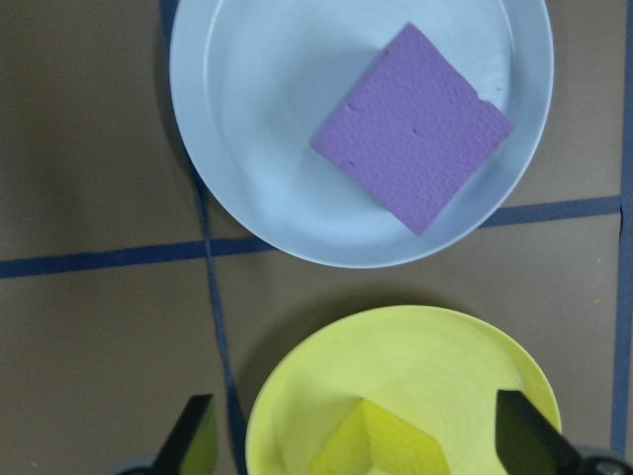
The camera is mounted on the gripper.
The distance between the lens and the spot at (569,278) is 279mm.
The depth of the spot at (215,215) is 262mm.
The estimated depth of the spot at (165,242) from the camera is 265mm.
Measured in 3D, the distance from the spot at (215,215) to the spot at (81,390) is 142mm.
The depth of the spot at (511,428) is 133mm.
